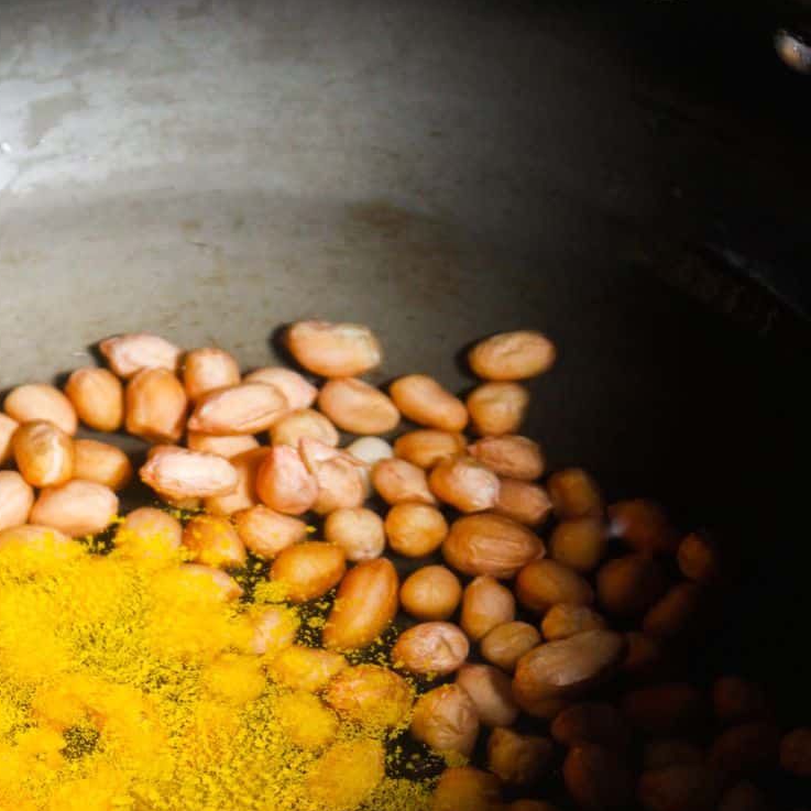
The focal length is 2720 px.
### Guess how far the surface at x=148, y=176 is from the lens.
The surface at x=148, y=176 sits 43.3 centimeters from the camera.

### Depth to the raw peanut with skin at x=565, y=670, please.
The distance from the camera to the raw peanut with skin at x=565, y=670 is 38.1 centimeters.

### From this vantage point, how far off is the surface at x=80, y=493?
From where the picture was taken, the surface at x=80, y=493 is about 39.9 centimeters away.

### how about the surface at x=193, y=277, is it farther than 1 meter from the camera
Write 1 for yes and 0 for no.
0

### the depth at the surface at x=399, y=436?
The surface at x=399, y=436 appears at a camera distance of 41.8 centimeters.

